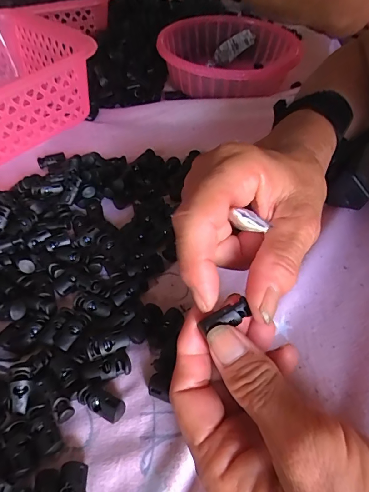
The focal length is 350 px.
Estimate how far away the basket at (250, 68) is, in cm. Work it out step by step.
Edges: (156, 48), (301, 48)
True size ≈ 18.2 cm
Apparent size = 301 − 156 = 145 px
Depth = focal length × true size ÷ apparent size = 350 × 18.2 ÷ 145 = 43.9 cm
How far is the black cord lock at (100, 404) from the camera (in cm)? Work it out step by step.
Edges: (80, 389), (123, 415)
True size ≈ 2.9 cm
Apparent size = √((123 − 80)² + (415 − 389)²) = 50 px
Depth = focal length × true size ÷ apparent size = 350 × 2.9 ÷ 50 = 20.3 cm
